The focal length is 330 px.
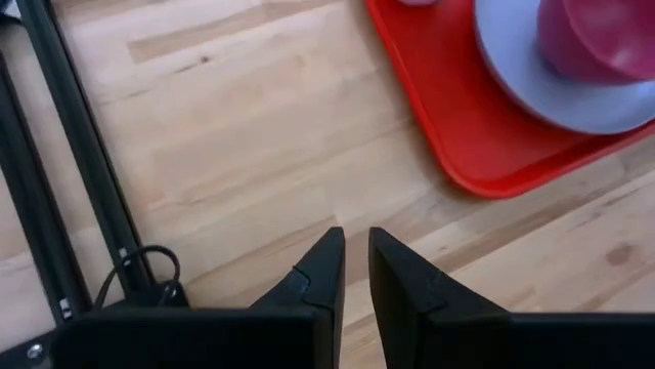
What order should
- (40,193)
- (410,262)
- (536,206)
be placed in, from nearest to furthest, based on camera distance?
(410,262) < (40,193) < (536,206)

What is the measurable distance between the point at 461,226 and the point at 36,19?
0.443 meters

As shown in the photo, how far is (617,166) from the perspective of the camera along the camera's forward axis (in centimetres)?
37.2

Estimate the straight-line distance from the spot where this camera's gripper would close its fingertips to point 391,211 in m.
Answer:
0.228

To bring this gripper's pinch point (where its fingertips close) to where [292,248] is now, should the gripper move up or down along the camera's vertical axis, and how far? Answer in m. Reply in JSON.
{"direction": "down", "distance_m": 0.038}

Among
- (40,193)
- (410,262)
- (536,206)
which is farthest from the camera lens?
(536,206)

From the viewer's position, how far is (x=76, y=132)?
29.0 cm

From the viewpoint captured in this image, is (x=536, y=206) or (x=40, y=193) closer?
(x=40, y=193)

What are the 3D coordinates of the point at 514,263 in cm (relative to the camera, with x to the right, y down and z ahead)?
(19.1, 7.9, 34.1)

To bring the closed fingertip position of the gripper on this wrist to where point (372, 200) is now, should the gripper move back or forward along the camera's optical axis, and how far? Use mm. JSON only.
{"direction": "forward", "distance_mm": 222}

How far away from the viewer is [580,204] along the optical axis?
0.360m

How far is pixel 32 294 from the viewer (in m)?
0.274

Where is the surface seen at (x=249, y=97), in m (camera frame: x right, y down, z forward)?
(-0.080, -0.089, 0.330)

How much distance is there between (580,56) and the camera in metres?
0.296

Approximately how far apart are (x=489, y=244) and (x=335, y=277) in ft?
1.034

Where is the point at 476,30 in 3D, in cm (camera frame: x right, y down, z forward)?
(15.3, -16.4, 34.4)

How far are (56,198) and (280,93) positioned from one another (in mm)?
223

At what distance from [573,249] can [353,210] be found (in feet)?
0.796

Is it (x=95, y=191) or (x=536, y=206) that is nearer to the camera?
(x=95, y=191)

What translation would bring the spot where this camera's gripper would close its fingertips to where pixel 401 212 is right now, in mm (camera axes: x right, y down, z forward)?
(62, 6, 224)

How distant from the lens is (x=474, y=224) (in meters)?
0.341

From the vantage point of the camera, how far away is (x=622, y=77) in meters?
0.295

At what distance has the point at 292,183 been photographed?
32.4 cm

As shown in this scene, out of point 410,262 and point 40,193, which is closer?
point 410,262

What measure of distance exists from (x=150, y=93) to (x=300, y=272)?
1.034ft

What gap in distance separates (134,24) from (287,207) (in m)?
0.236

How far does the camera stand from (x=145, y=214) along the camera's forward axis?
0.303m
